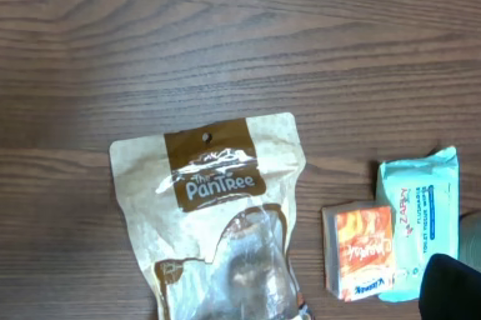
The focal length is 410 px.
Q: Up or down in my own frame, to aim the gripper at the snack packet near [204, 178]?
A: down
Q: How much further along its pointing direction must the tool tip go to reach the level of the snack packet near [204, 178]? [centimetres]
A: 19.2 cm
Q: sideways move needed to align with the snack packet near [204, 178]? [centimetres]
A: 0.5 cm right
